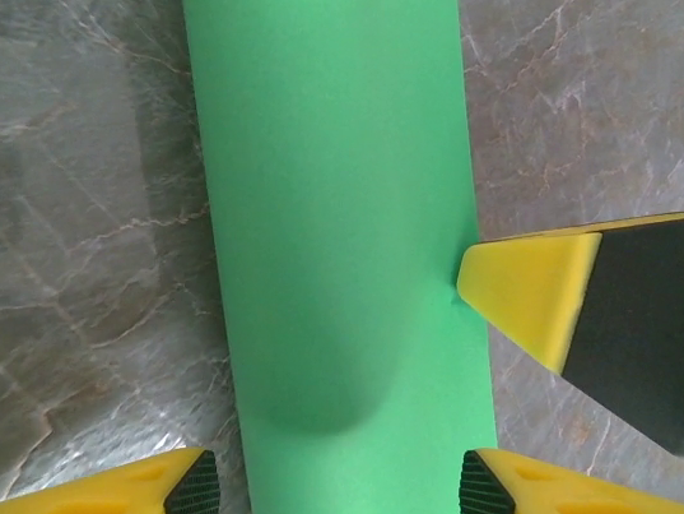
Question: How would the gripper need to translate, in its own coordinates, for its tips to touch the green sheet seen at (329,78)? Reply in plain English.
Answer: Shift 0.003 m left, 0.065 m up and 0.040 m forward.

